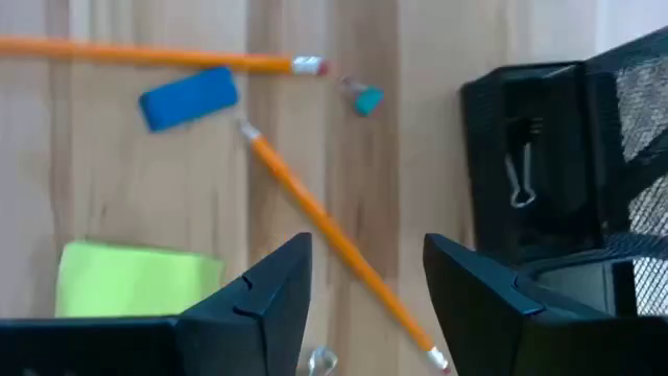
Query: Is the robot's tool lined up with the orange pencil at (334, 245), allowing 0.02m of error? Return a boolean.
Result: false
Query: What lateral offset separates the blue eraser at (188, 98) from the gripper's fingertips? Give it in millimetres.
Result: 89mm to the left
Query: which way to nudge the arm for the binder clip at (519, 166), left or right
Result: right
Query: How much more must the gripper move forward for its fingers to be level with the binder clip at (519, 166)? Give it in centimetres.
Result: approximately 9.6cm
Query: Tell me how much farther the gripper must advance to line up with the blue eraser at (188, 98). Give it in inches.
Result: approximately 3.3in
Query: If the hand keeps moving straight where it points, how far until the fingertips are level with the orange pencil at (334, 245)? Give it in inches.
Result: approximately 2.9in
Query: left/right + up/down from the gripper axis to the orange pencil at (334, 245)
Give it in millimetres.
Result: 14mm to the left, 43mm down
